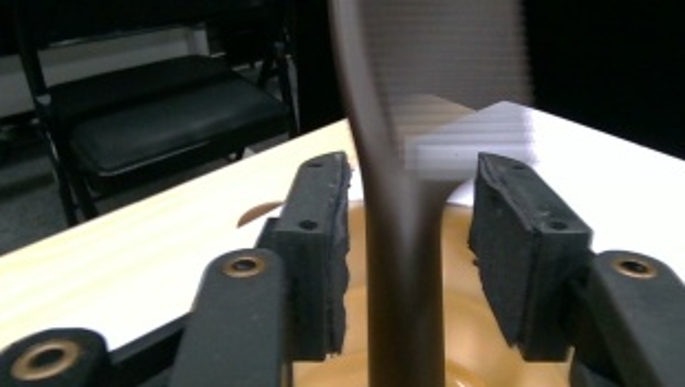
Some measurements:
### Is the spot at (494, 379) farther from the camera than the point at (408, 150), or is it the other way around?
the spot at (494, 379)

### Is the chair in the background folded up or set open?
The chair is set open, with its seat down.

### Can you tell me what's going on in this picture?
A dark gripper with two jaws is positioned around a blurry brown upright object over an orange-tan surface on a light table, with a black chair in the background.

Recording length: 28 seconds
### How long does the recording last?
28 seconds

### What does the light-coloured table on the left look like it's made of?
It looks like pale wood or a wood-look laminate.

